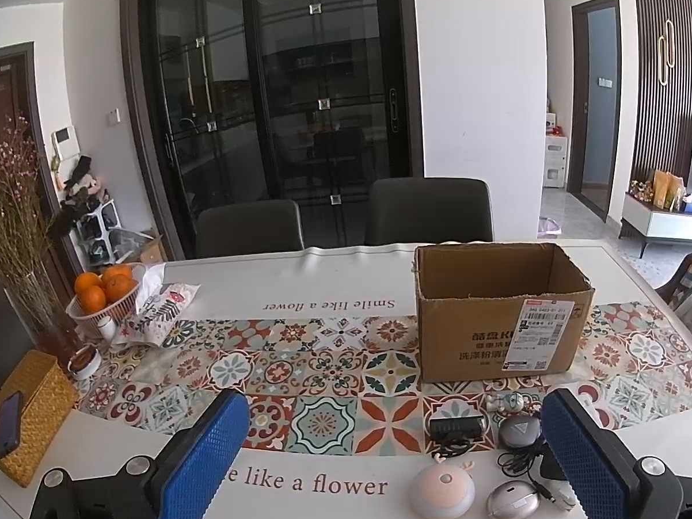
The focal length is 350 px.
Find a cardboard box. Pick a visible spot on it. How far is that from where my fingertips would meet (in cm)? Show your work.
Where the fingertips would meet: pixel (394, 383), depth ~ 13.1 cm
Cardboard box: pixel (483, 316), depth ~ 43.7 cm
Ahead = object depth - fingertip depth = 43.7 - 13.1 = 30.6 cm
Right of the fingertips ~ 11.2 cm
Down from the fingertips ~ -0.2 cm
Straight-line distance = sqrt(ahead**2 + right**2 + down**2) = sqrt(30.6**2 + 11.2**2 + (-0.2)**2) = 32.6 cm
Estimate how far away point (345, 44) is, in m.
1.38
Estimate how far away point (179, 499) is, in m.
0.06
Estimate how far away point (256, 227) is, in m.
0.96
